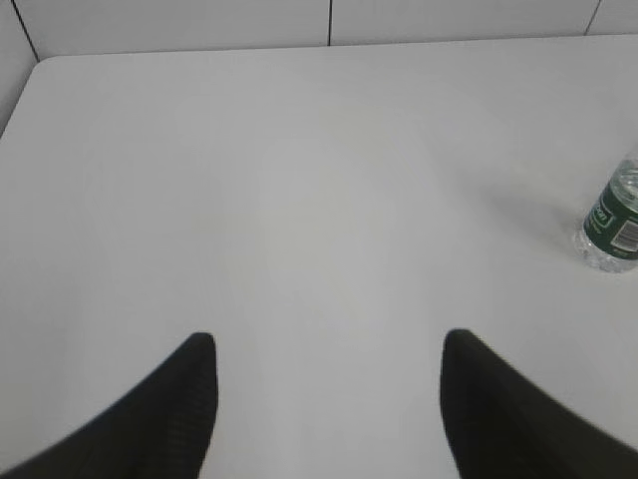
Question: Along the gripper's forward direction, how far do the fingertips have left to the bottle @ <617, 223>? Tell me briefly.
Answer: Approx. 29.3 centimeters.

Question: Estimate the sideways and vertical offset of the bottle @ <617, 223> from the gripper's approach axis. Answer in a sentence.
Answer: It's 24.7 centimeters right and 7.4 centimeters down.

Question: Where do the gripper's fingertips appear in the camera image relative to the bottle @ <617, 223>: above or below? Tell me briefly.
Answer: The gripper's fingertips appear below the bottle @ <617, 223> in the camera image.

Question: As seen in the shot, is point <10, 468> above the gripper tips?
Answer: No.

